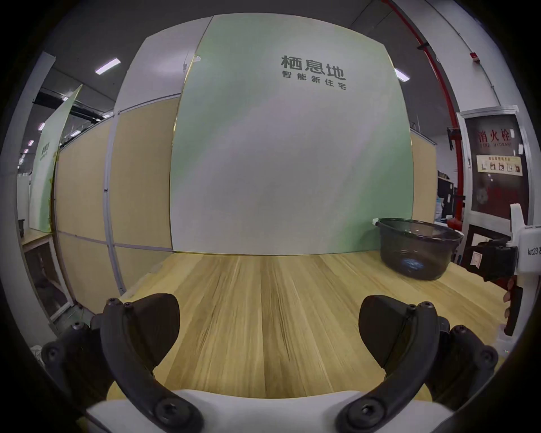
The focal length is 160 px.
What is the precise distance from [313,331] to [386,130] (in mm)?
845

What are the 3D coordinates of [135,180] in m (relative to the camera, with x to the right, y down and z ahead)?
(-0.564, -0.152, 0.504)

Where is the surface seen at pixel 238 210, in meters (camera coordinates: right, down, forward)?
(-0.112, -0.025, 0.559)

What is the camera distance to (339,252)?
0.618 metres

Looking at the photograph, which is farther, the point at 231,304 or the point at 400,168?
the point at 400,168

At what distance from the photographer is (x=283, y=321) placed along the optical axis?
0.269 metres

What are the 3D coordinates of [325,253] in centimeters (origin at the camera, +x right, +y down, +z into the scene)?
(22.3, 14.7, 61.3)

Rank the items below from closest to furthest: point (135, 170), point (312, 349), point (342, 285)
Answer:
point (312, 349), point (342, 285), point (135, 170)

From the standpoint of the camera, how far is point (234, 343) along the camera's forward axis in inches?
8.22

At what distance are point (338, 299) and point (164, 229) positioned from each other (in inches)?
25.03

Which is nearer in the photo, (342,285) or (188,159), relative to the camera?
(342,285)

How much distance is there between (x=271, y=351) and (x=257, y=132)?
61.5 cm

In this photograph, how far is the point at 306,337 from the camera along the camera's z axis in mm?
227

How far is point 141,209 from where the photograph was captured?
52.3cm

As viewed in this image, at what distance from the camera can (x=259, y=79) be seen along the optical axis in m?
0.490

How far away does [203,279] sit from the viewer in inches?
15.72

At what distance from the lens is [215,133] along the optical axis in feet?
1.674

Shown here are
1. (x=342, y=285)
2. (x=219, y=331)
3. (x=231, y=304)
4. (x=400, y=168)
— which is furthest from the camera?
(x=400, y=168)

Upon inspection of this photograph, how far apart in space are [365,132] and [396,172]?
9.62 inches

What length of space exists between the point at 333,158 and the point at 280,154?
20.8 cm

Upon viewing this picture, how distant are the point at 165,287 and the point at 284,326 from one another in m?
0.311

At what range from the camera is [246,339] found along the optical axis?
8.73 inches

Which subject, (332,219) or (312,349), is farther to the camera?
(332,219)
